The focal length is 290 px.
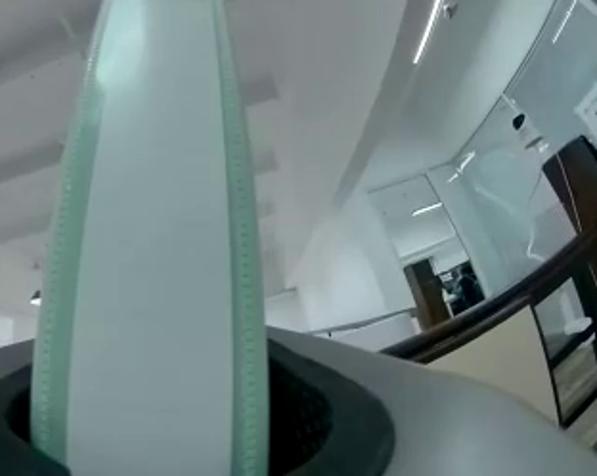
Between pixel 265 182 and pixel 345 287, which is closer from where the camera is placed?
pixel 345 287

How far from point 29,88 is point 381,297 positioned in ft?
13.396

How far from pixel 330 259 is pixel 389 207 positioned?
104.9cm

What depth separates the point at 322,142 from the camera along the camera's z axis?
8.928 ft

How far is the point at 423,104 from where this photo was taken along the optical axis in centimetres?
354.3

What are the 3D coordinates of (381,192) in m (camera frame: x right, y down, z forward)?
(1.038, -0.538, 3.751)

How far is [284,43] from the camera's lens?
102.98 inches

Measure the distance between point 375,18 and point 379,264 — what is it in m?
2.330

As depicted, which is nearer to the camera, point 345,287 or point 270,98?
point 270,98

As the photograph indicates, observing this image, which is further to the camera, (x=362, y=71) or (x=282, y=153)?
(x=282, y=153)

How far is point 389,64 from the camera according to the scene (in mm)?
1495

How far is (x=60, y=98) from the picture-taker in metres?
1.964

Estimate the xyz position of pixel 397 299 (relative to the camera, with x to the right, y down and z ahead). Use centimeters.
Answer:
(97.9, 60.2, 305.7)

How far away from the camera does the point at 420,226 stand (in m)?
3.659

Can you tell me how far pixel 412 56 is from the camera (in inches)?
59.73

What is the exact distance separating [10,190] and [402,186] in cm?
537.2

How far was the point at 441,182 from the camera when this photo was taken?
12.430 feet

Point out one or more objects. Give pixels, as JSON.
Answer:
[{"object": "folder", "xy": [144, 232]}]
